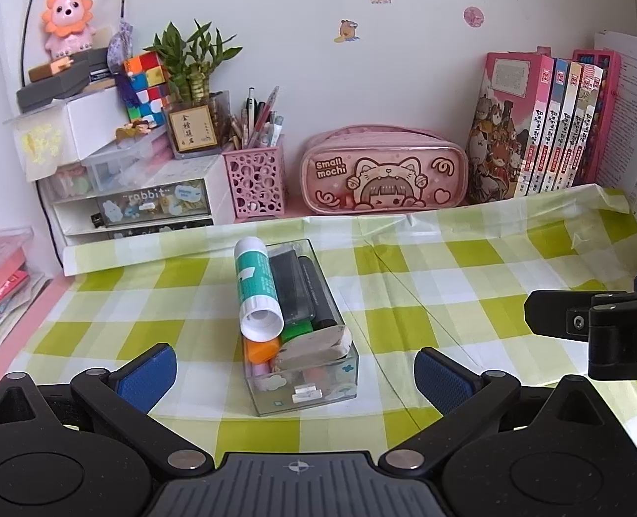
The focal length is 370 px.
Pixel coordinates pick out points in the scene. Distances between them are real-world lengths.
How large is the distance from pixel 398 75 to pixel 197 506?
54.4 cm

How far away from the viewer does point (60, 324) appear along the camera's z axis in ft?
1.098

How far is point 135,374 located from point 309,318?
6.90 inches

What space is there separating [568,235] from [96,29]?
700 mm

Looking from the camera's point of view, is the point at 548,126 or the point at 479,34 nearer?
the point at 548,126

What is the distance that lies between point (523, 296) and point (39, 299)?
1.849 ft

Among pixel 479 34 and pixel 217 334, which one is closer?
pixel 217 334

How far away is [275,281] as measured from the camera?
1.011 ft

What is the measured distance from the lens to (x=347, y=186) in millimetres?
470

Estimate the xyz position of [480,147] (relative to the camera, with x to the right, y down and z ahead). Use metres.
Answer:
(0.235, -0.160, 0.483)

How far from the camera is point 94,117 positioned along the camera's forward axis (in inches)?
14.06

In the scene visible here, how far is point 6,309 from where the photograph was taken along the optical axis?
469 mm

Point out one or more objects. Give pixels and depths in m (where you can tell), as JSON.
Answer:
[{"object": "glue stick", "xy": [255, 288], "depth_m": 0.259}, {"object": "clear box", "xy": [299, 391]}, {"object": "pale eraser", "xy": [311, 349], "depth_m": 0.230}]

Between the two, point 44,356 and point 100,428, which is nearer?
point 100,428

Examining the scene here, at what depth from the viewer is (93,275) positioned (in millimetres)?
414

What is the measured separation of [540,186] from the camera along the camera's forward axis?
383mm

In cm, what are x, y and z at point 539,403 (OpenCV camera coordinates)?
(5.8, 3.7, 7.9)

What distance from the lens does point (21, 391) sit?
6.8cm
